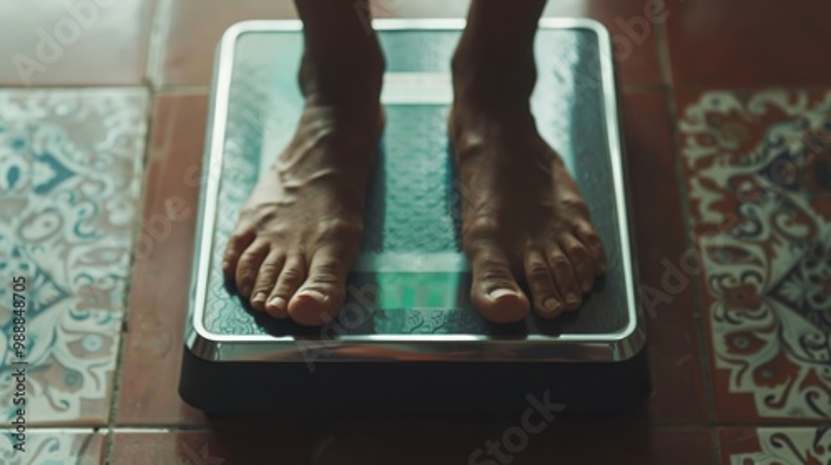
Question: Grasp planning: width of the digital scale?
[1] 67 centimeters [2] 100 centimeters [3] 44 centimeters [4] 30 centimeters
Answer: [4] 30 centimeters

Question: How far is the digital scale from where the picture was taken?
[1] 66 centimeters [2] 125 centimeters [3] 238 centimeters
Answer: [2] 125 centimeters

Question: Can you measure the digital scale at [413, 244] to the terracotta floor tile at [163, 264]?
[1] 5 centimeters [2] 10 centimeters [3] 2 centimeters [4] 20 centimeters
Answer: [4] 20 centimeters

